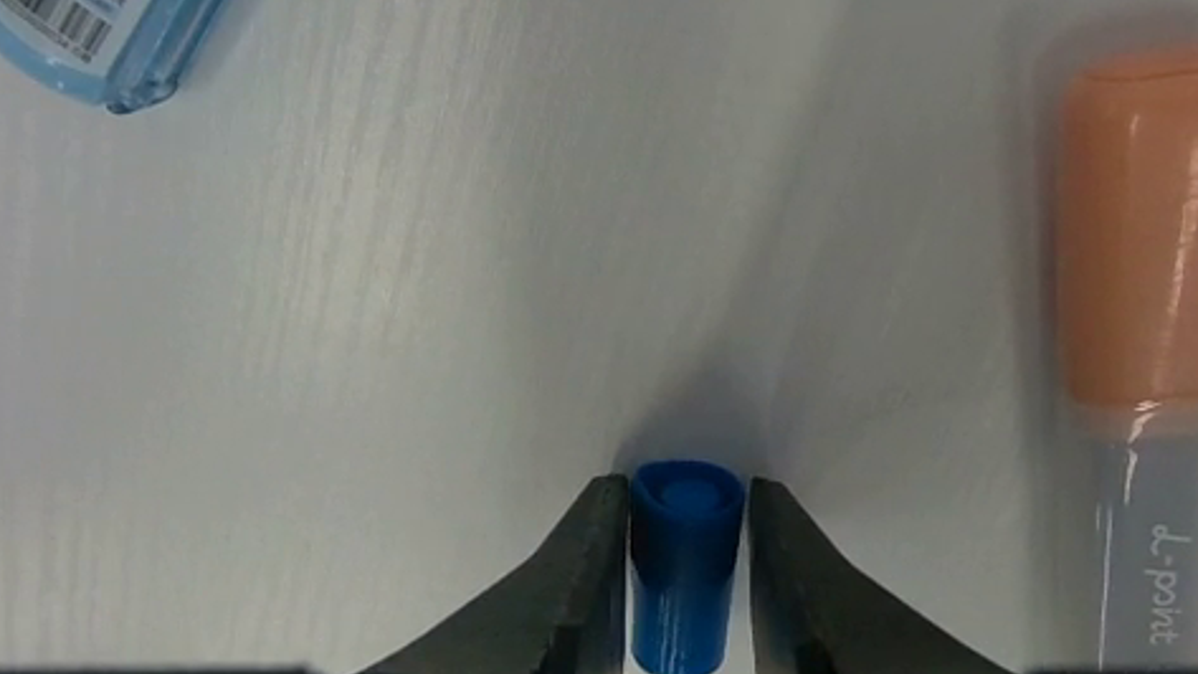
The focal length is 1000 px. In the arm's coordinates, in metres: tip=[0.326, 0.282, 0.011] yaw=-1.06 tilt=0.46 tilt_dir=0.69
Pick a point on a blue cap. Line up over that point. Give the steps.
Blue cap: pixel (685, 502)
Where the gripper would land: (687, 497)
Gap right in the picture ~ 0.001 m
Gap up in the picture ~ 0.005 m
Picture right, in the arm's axes = (cos(yaw), sin(yaw)) = (cos(-1.06), sin(-1.06)) = (0.489, -0.872)
Picture up, in the arm's axes = (-sin(yaw), cos(yaw)) = (0.872, 0.489)
Move = gap right * picture right + gap up * picture up = 0.001 * (0.489, -0.872) + 0.005 * (0.872, 0.489) = (0.005, 0.002) m
Target = tip + move = (0.326, 0.282) + (0.005, 0.002) = (0.331, 0.284) m
Length of the move = sqrt(0.005**2 + 0.002**2) = 0.005 m
Lined up already (within 0.02 m)? 0.005 < 0.02, so yes
